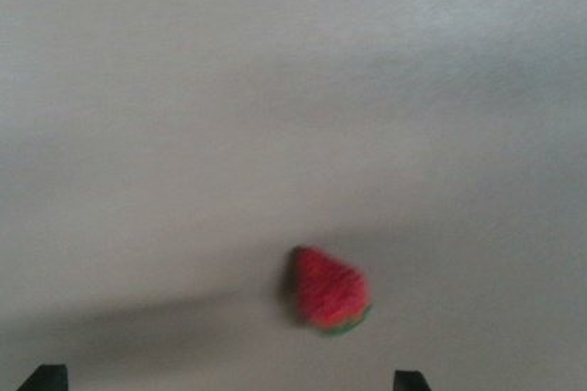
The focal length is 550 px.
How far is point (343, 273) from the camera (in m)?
0.237
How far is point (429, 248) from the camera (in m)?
0.256
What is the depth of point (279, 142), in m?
0.238
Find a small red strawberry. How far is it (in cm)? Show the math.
Position in the image: (333, 292)
Edges: (332, 258), (332, 331)
Size in pixels = 331 - 258 = 73 px
True size ≈ 3.2 cm
Depth = focal length · true size / size in pixels = 550 · 3.2 / 73 = 24.1 cm
